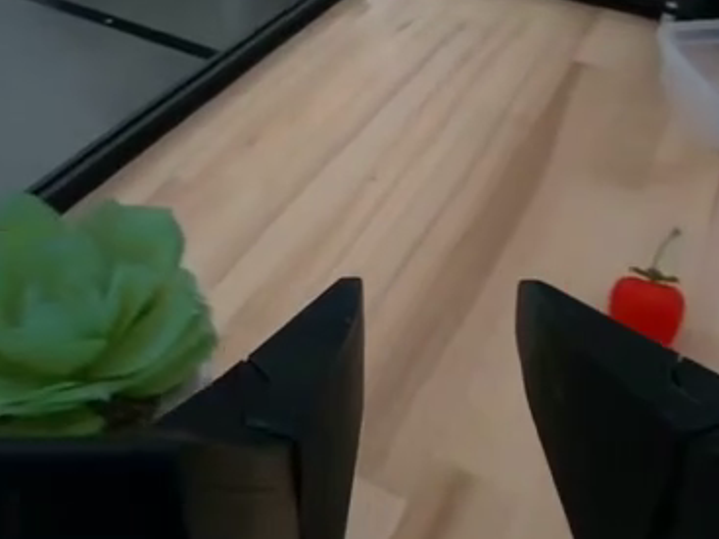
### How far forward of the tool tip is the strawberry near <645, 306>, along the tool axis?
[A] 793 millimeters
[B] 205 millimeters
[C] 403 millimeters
[B]

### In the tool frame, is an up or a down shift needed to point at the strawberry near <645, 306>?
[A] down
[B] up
[A]

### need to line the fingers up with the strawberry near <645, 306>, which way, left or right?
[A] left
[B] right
[B]

